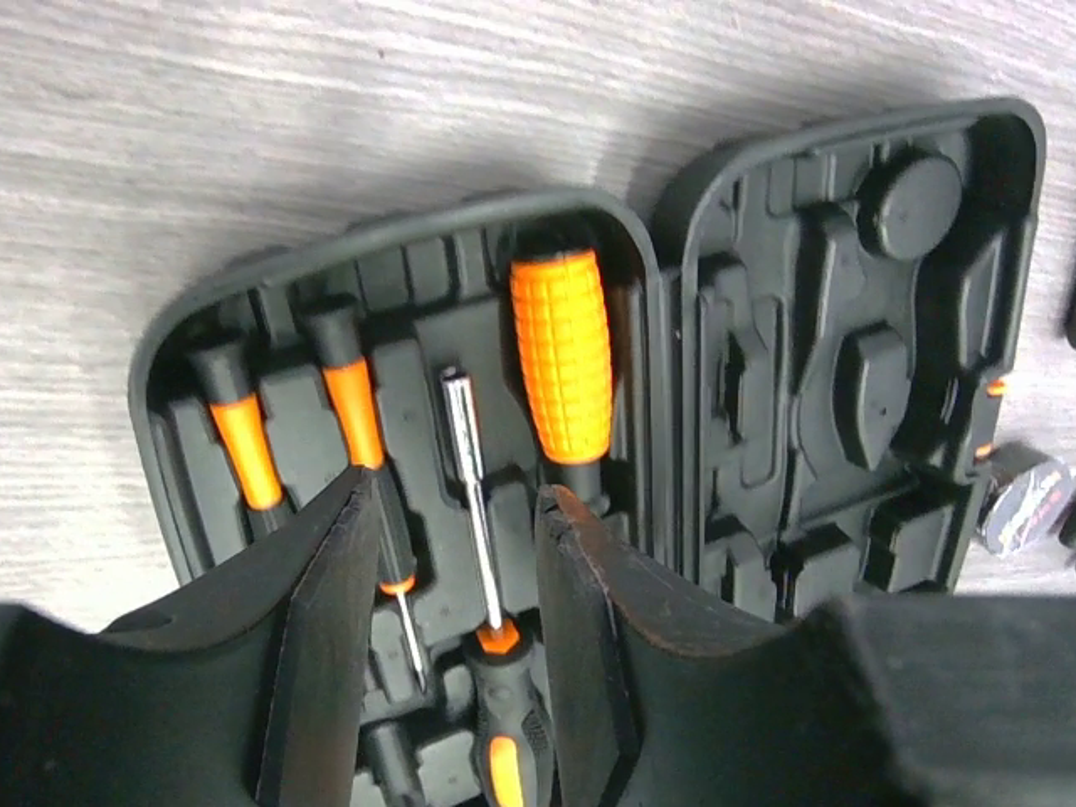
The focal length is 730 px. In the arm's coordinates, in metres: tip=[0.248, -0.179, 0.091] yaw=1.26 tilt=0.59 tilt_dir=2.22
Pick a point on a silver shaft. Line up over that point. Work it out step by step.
Silver shaft: pixel (456, 382)
Spot straight below the gripper: (383, 398)
Error right in the picture: about 0.020 m
Error up in the picture: about 0.002 m
Picture right, in the arm's axes = (cos(yaw), sin(yaw)) = (cos(1.26), sin(1.26)) = (0.306, 0.952)
Picture up, in the arm's axes = (-sin(yaw), cos(yaw)) = (-0.952, 0.306)
Move = error right * picture right + error up * picture up = 0.020 * (0.306, 0.952) + 0.002 * (-0.952, 0.306) = (0.004, 0.020) m
Goal = tip + move = (0.248, -0.179) + (0.004, 0.020) = (0.252, -0.159) m
Length of the move = sqrt(0.004^2 + 0.020^2) = 0.02040 m
Lined up to begin with (within 0.02 m)? 0.02040 >= 0.02, so no
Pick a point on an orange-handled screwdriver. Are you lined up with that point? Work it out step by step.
Orange-handled screwdriver: pixel (333, 332)
Spot straight below the gripper: (383, 398)
Error right in the picture: about -0.013 m
Error up in the picture: about 0.020 m
Picture right, in the arm's axes = (cos(yaw), sin(yaw)) = (cos(1.26), sin(1.26)) = (0.306, 0.952)
Picture up, in the arm's axes = (-sin(yaw), cos(yaw)) = (-0.952, 0.306)
Move = error right * picture right + error up * picture up = -0.013 * (0.306, 0.952) + 0.020 * (-0.952, 0.306) = (-0.023, -0.006) m
Goal = tip + move = (0.248, -0.179) + (-0.023, -0.006) = (0.225, -0.185) m
Length of the move = sqrt((-0.023)^2 + (-0.006)^2) = 0.024 m
Lined up (within 0.02 m)? 0.024 >= 0.02, so no
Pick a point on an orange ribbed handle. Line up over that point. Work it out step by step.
Orange ribbed handle: pixel (560, 315)
Spot straight below the gripper: (383, 398)
Error right in the picture: about 0.050 m
Error up in the picture: about 0.019 m
Picture right, in the arm's axes = (cos(yaw), sin(yaw)) = (cos(1.26), sin(1.26)) = (0.306, 0.952)
Picture up, in the arm's axes = (-sin(yaw), cos(yaw)) = (-0.952, 0.306)
Move = error right * picture right + error up * picture up = 0.050 * (0.306, 0.952) + 0.019 * (-0.952, 0.306) = (-0.003, 0.053) m
Goal = tip + move = (0.248, -0.179) + (-0.003, 0.053) = (0.245, -0.126) m
Length of the move = sqrt((-0.003)^2 + 0.053^2) = 0.053 m
Lined up to begin with (within 0.02 m)? 0.053 >= 0.02, so no
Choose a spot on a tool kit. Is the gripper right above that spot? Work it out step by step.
Tool kit: pixel (728, 365)
Spot straight below the gripper: (383, 398)
Error right in the picture: about 0.122 m
Error up in the picture: about -0.008 m (measured parallel to the ground, though from here the point appears above the landing spot)
Picture right, in the arm's axes = (cos(yaw), sin(yaw)) = (cos(1.26), sin(1.26)) = (0.306, 0.952)
Picture up, in the arm's axes = (-sin(yaw), cos(yaw)) = (-0.952, 0.306)
Move = error right * picture right + error up * picture up = 0.122 * (0.306, 0.952) + (-0.008) * (-0.952, 0.306) = (0.045, 0.114) m
Goal = tip + move = (0.248, -0.179) + (0.045, 0.114) = (0.293, -0.065) m
Length of the move = sqrt(0.045^2 + 0.114^2) = 0.123 m
Lined up (within 0.02 m)? 0.123 >= 0.02, so no
